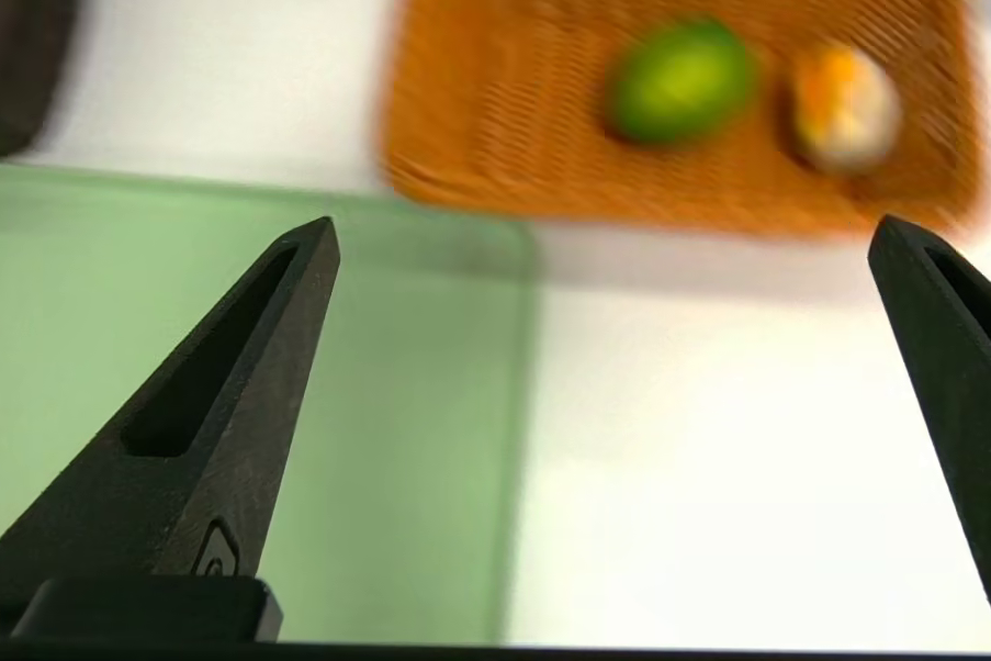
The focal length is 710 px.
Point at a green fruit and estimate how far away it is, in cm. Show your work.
Pixel: (683, 82)
Endpoints: (610, 114), (748, 53)
Apparent span = sqrt((748 - 610)**2 + (114 - 53)**2) = 151 px
Actual span ~ 8.0 cm
Distance = focal length * actual span / apparent span = 710 * 8.0 / 151 = 37.6 cm
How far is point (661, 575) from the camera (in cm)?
35.8
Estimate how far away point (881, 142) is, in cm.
38.4
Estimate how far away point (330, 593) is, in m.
0.353
